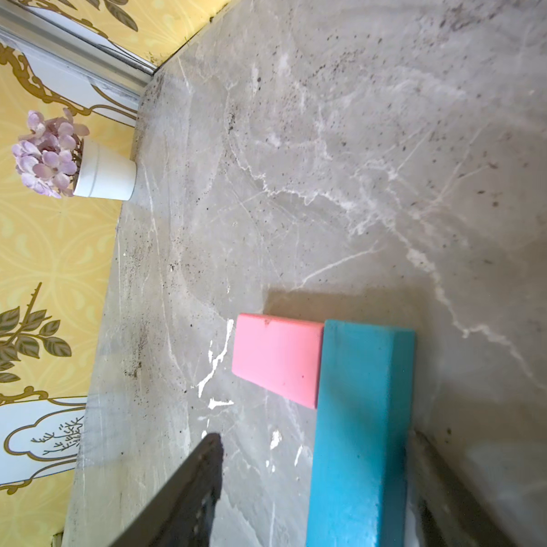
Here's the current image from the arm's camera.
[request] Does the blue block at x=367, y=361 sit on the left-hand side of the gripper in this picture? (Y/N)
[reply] N
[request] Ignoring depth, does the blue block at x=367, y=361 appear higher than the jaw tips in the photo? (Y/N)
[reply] Y
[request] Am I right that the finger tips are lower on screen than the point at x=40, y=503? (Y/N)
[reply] N
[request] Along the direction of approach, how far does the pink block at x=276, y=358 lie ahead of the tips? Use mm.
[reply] ~36 mm
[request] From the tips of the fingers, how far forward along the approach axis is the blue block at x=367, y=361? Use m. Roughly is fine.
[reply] ~0.01 m
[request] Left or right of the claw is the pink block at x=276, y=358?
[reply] left
